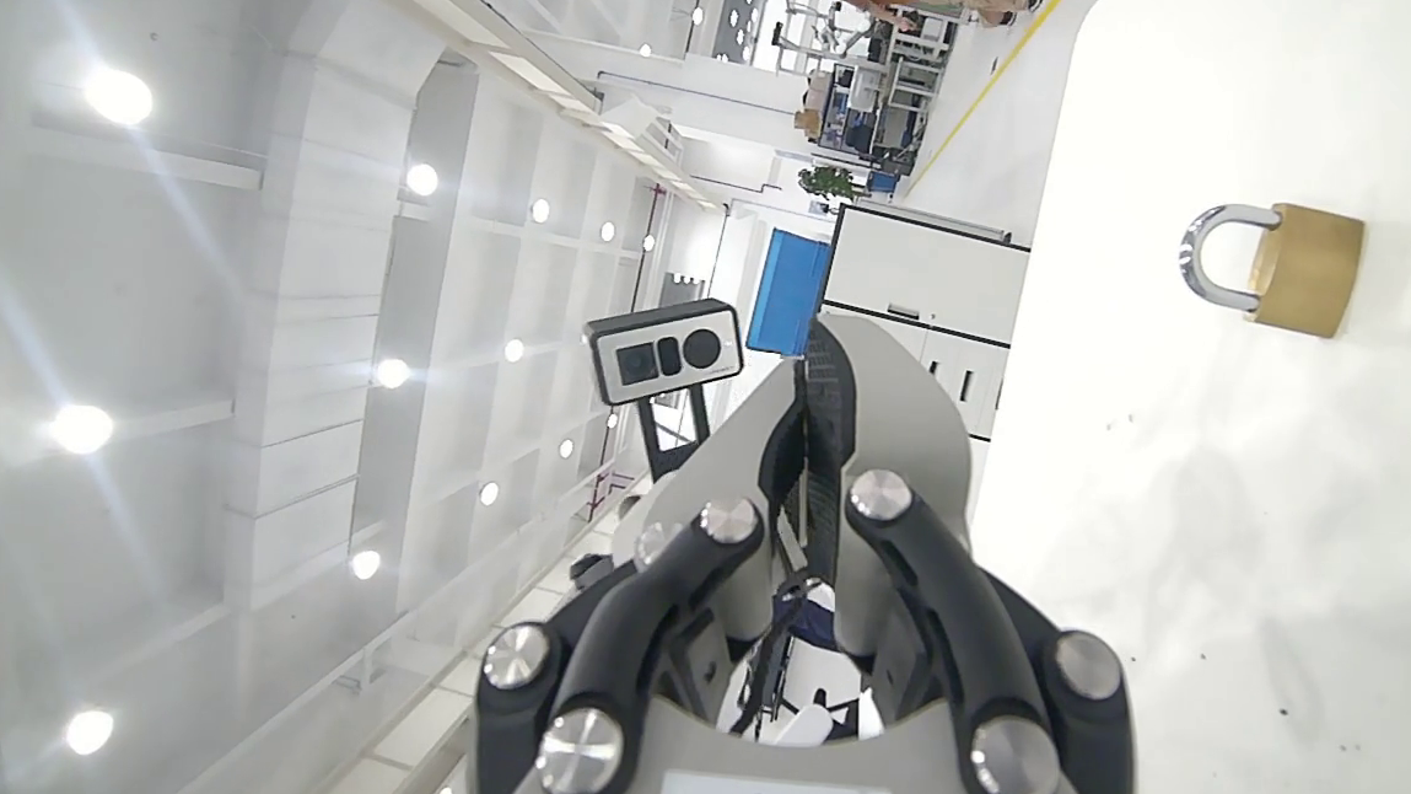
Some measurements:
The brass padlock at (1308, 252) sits 0.198 metres from the camera.
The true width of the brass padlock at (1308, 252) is 0.043 metres.
